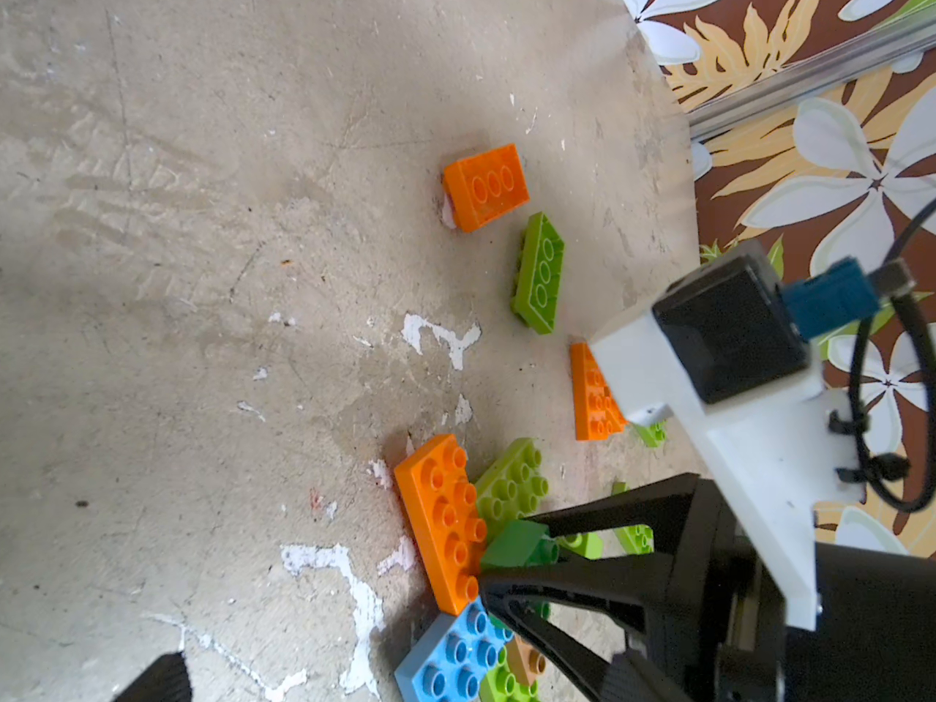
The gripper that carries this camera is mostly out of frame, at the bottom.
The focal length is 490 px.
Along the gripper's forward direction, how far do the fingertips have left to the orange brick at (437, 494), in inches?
3.9 inches along the approach axis.
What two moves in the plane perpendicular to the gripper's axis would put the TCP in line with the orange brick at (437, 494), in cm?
Move the gripper 1.3 centimeters right and 3.3 centimeters down.
